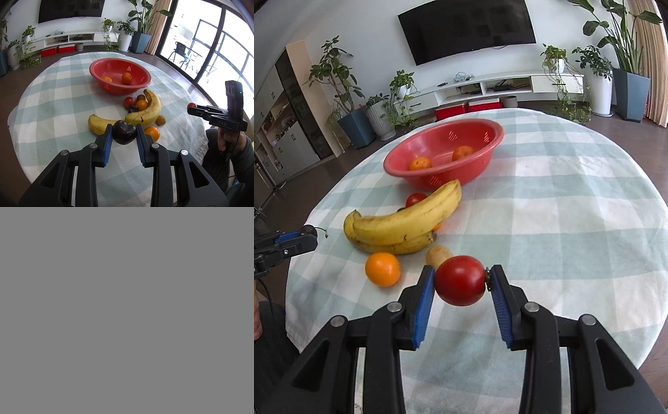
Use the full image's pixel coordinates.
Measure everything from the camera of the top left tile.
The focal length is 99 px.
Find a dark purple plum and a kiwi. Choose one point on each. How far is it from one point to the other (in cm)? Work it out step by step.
Dark purple plum: at (124, 134), depth ≈ 10.4 cm
Kiwi: at (140, 97), depth ≈ 25.9 cm
Gap in the image plane ≈ 6.6 cm
Depth gap = 25.9 - 10.4 = 15.5 cm
Straight-line distance = √(gap in the image plane² + depth gap²) = √(6.6² + 15.5²) = 16.8 cm
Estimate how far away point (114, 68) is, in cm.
37.7
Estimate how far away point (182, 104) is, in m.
0.340
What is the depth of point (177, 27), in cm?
204.8
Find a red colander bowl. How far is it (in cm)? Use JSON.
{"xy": [143, 84], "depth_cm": 25.1}
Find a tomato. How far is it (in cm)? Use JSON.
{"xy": [129, 102], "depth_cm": 25.2}
